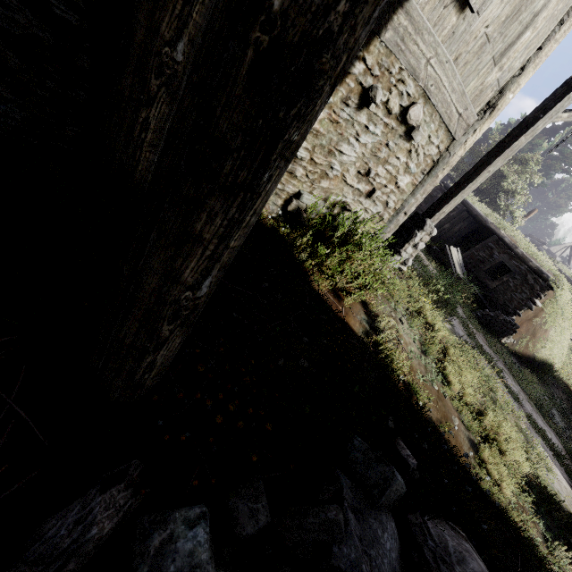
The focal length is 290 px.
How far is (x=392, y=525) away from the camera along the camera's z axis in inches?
82.7

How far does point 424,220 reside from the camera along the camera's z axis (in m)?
6.44

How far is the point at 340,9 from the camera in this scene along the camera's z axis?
2.44ft

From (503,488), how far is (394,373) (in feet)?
6.71

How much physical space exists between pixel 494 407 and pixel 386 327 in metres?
3.42

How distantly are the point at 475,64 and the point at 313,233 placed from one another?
317 cm

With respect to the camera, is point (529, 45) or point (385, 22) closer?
point (385, 22)

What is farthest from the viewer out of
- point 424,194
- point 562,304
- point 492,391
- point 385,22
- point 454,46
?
point 562,304

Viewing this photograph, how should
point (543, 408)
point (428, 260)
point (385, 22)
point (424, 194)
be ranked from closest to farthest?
point (385, 22)
point (424, 194)
point (543, 408)
point (428, 260)

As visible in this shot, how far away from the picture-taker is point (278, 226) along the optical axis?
426 centimetres

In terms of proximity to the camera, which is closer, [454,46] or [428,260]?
[454,46]

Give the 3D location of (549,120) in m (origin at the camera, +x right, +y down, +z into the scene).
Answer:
(5.05, -3.18, 5.48)

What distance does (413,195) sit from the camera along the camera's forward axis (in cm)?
550

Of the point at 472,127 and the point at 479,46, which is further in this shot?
the point at 472,127

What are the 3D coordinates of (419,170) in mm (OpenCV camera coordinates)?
(2393, -2072, 5121)

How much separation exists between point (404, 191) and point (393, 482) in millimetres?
4769

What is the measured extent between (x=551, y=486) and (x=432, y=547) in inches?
190

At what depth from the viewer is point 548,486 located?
491cm

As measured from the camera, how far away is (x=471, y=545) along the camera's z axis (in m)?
2.38

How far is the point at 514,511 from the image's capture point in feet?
11.5

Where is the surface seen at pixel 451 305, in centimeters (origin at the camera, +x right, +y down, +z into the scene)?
(437, 51, 755)

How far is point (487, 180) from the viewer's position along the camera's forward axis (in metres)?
21.3

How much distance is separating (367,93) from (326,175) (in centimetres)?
112
